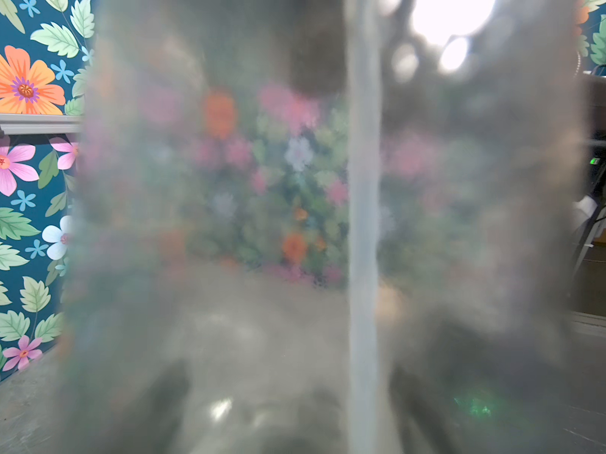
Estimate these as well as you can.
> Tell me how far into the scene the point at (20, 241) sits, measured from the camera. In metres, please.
0.433
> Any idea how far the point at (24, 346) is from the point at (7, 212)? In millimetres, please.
243
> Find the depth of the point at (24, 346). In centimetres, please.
45.7
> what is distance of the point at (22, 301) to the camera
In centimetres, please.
44.7
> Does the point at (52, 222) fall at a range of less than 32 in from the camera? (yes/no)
yes
